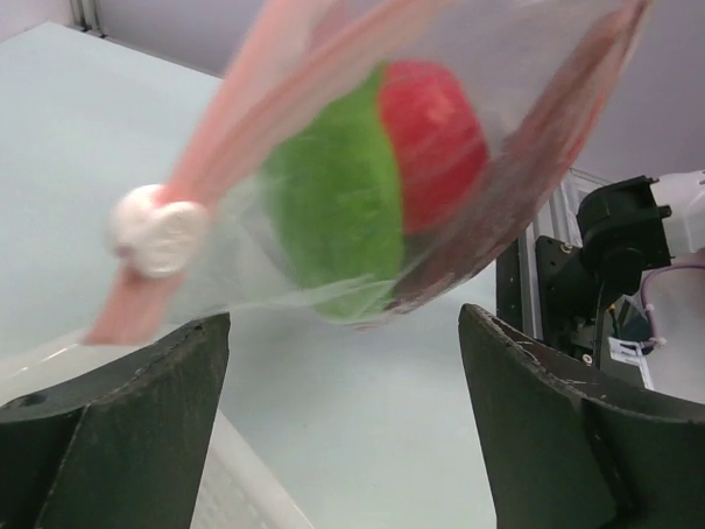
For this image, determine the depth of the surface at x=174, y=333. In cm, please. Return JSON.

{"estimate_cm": 11.7}

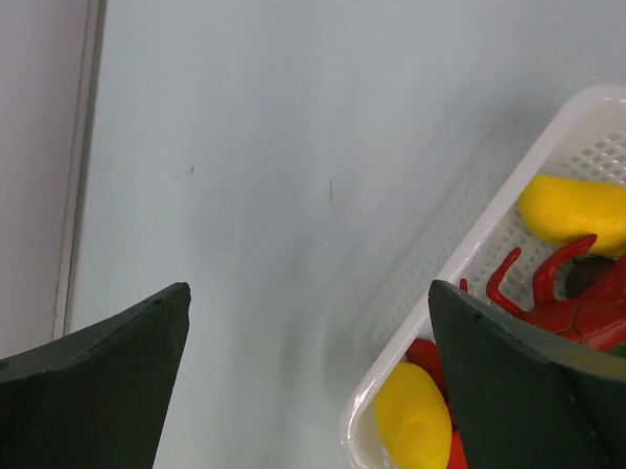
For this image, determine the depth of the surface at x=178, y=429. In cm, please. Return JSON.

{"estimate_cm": 38.6}

